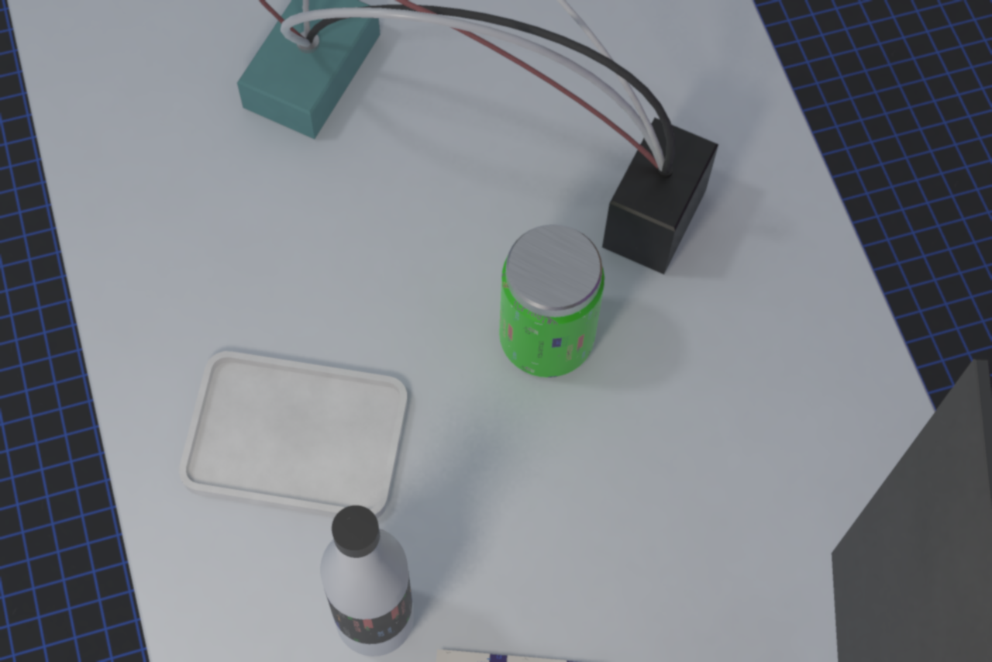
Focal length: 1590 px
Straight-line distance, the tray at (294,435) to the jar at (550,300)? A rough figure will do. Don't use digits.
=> Twenty-four centimetres.
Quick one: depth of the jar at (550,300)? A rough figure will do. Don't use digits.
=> One hundred nineteen centimetres.
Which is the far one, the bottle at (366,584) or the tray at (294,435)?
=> The tray.
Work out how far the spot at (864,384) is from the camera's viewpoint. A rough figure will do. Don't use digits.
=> One hundred thirty centimetres.
